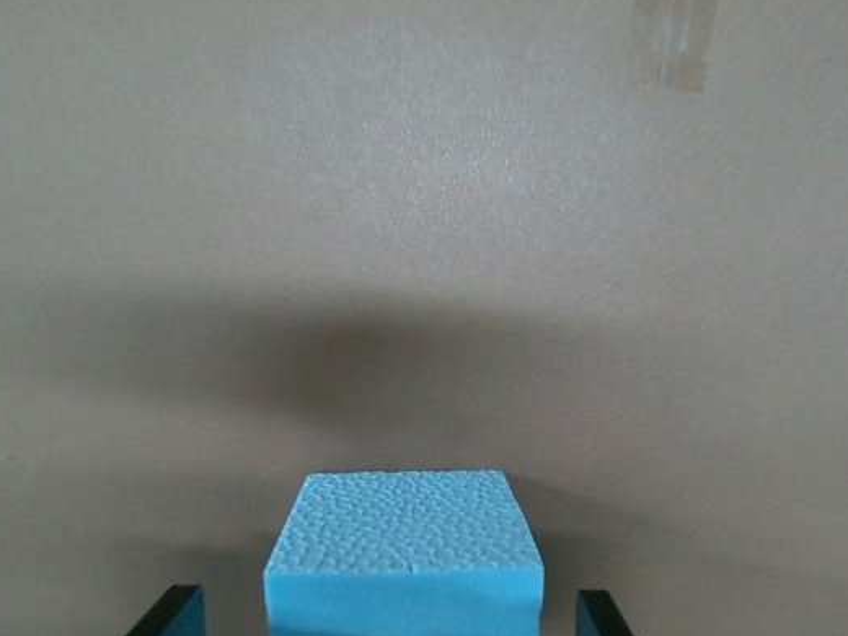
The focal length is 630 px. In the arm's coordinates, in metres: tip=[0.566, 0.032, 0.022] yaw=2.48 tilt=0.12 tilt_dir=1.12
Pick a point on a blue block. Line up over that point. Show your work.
Blue block: at (403, 617)
Going straight down, the gripper lands at: (392, 601)
Error right in the picture ≈ 0.004 m
Error up in the picture ≈ 0.017 m, ignoring height (the point only appears below the landing spot because of the viewpoint)
Picture right, in the arm's axes = (cos(yaw), sin(yaw)) = (cos(2.48), sin(2.48)) = (-0.789, 0.614)
Picture up, in the arm's axes = (-sin(yaw), cos(yaw)) = (-0.614, -0.789)
Move = error right × picture right + error up × picture up = 0.004 × (-0.789, 0.614) + 0.017 × (-0.614, -0.789) = (-0.014, -0.011) m
Target = tip + move = (0.566, 0.032) + (-0.014, -0.011) = (0.552, 0.021) m
Length of the move = √((-0.014)² + (-0.011)²) = 0.018 m
Lined up already (within 0.02 m)? 0.018 < 0.02, so yes
